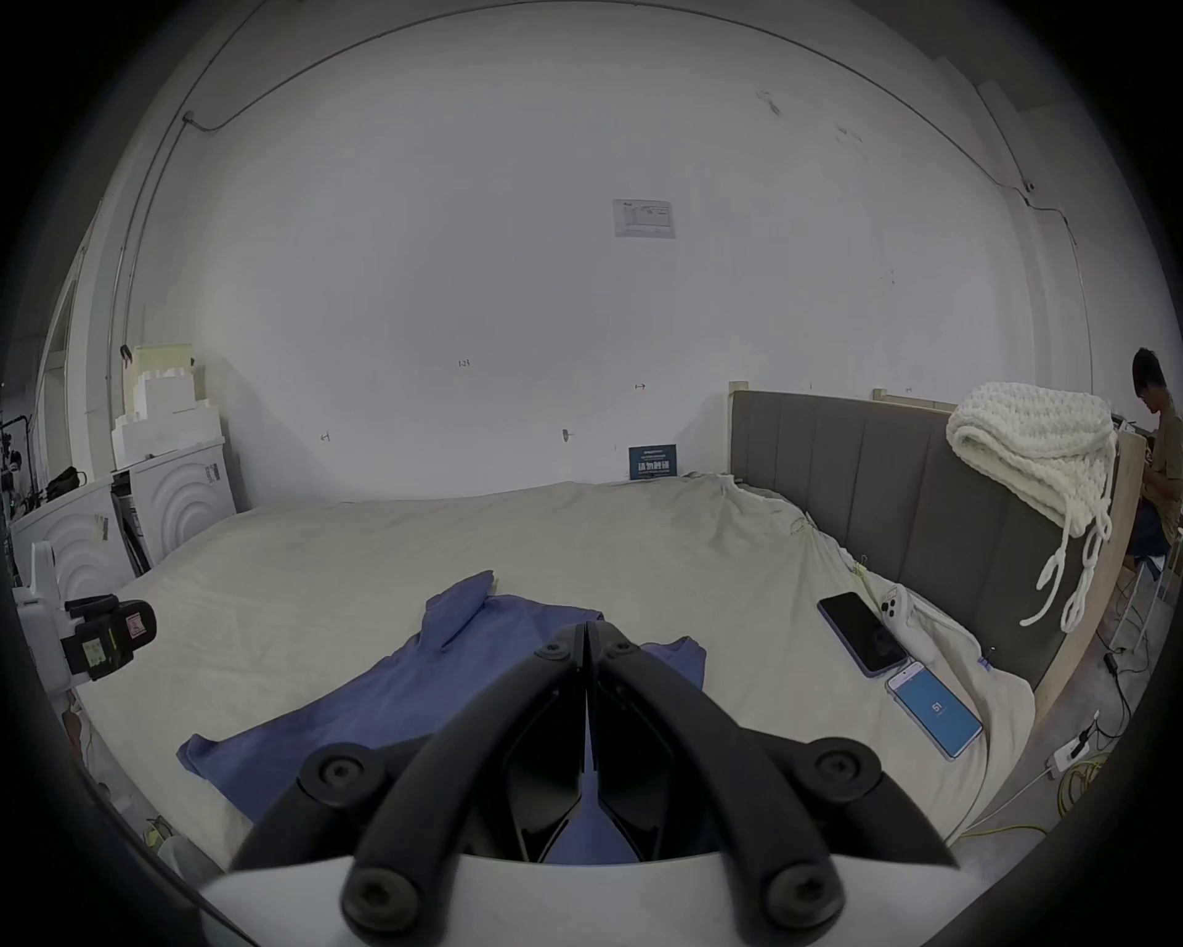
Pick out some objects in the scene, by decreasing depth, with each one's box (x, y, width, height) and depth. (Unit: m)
1. dark blue box: [629, 445, 48, 35], 1.256 m
2. white paper sign: [613, 199, 62, 40], 1.036 m
3. blue shirt: [177, 572, 528, 291], 0.452 m
4. black smartphone: [818, 592, 91, 86], 0.335 m

